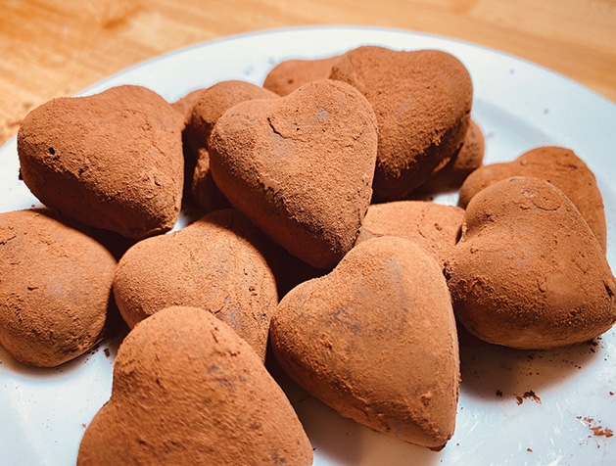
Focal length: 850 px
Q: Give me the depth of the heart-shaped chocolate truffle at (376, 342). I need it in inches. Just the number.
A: 5
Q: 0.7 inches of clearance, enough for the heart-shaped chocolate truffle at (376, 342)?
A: No.
